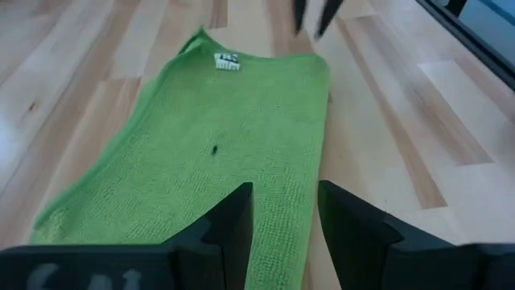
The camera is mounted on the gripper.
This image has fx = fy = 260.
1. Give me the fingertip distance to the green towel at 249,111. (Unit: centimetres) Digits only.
11.8
